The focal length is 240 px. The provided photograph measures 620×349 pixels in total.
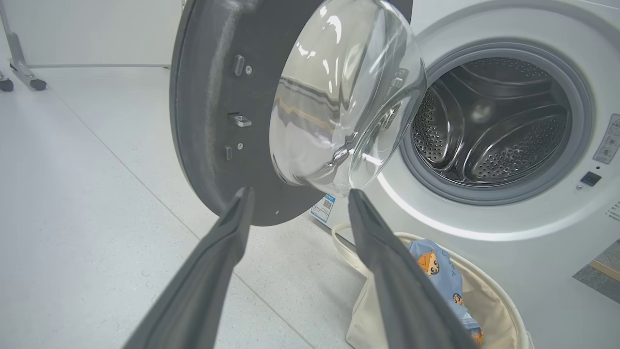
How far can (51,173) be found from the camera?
792 mm

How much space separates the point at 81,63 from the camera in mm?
1470

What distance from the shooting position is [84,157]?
895 mm

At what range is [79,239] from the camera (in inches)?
24.47

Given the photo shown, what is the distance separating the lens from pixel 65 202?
0.708 m

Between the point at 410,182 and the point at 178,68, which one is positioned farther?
the point at 410,182

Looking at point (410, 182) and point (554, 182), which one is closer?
point (554, 182)

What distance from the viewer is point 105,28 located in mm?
1470

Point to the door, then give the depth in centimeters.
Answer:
(203, 121), 20.3 centimeters

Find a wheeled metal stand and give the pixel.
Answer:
[19, 72]

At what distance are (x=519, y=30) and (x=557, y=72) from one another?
9.7 centimetres

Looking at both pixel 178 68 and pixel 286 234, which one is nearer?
pixel 178 68

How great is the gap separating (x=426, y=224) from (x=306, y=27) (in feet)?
1.809

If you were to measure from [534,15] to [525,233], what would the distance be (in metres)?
0.416

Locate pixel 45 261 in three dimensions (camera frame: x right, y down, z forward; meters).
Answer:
(-0.655, 0.231, 0.550)

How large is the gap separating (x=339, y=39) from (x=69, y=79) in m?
2.093

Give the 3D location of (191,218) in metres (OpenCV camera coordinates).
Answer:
(-0.382, 0.162, 0.766)

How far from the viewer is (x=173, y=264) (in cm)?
62.4

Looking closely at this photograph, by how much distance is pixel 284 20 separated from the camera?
0.211 meters
